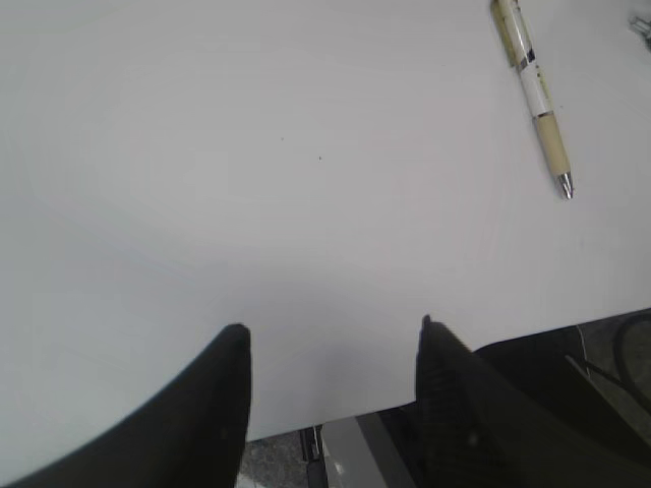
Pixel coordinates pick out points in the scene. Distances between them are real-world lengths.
Query: Distance of pixel <122, 297> relative to pixel <561, 452>?
Result: Approximately 268 mm.
Query: Distance of pixel <504, 289> relative to the beige pen at <535, 85>?
Result: Approximately 127 mm.
Query: Distance of pixel <318, 94> relative to pixel <192, 388>?
Result: Approximately 244 mm.
